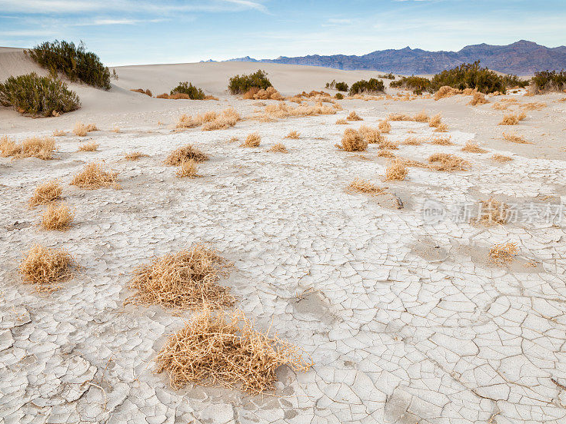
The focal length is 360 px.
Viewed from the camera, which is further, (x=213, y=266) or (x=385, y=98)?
(x=385, y=98)

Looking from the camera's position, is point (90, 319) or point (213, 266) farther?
point (213, 266)

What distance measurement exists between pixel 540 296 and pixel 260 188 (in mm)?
4127

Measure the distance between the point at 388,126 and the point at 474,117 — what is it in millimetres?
4648

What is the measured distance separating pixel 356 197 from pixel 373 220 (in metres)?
0.89

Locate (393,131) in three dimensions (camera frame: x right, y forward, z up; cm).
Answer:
(354, 1151, 258)

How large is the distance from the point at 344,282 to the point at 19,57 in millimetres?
22549

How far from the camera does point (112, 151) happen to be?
28.3 feet

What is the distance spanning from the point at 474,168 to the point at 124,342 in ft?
22.7

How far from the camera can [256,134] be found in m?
9.21

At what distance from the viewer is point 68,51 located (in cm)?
1864

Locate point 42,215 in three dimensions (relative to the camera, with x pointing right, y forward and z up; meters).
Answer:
(-3.04, 4.57, -0.04)

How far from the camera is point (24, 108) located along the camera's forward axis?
13544mm

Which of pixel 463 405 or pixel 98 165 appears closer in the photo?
pixel 463 405

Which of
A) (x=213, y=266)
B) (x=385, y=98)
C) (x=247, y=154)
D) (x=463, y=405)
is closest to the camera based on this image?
(x=463, y=405)

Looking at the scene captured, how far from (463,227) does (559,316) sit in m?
1.80

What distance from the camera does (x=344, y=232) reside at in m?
4.55

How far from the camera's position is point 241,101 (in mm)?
20067

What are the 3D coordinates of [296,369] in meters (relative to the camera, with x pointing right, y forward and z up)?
(0.09, 2.41, -1.06)

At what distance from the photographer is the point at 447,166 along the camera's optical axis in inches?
276

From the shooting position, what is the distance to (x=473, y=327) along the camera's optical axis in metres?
2.85

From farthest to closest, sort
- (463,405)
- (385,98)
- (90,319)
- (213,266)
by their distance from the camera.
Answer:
1. (385,98)
2. (213,266)
3. (90,319)
4. (463,405)

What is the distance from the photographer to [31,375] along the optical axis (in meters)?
2.33
